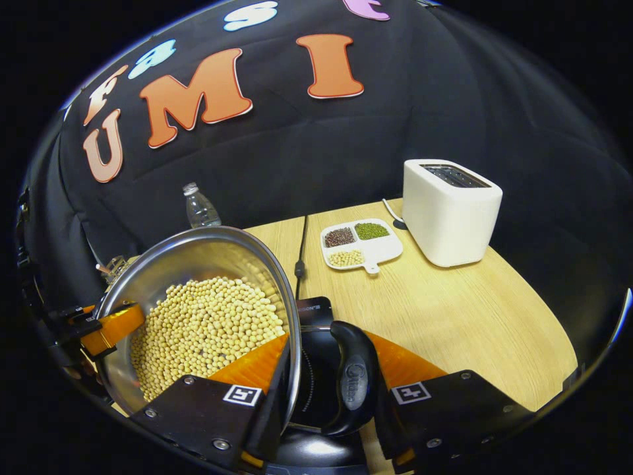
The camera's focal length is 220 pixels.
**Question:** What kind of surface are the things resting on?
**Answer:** They are resting on a light wood-grain tabletop.

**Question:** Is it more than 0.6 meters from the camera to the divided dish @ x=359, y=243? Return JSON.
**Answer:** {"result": false}

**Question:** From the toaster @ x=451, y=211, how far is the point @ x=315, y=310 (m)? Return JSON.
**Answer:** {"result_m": 0.250}

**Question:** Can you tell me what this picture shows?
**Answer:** A wide-angle view shows a gripper by a metal bowl of pale yellow beans, with a white toaster, a divided dish of beans or grains and a clear bottle nearby, in front of a black cloth with colorful letters on it.

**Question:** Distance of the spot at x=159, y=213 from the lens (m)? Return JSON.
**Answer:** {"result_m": 0.629}

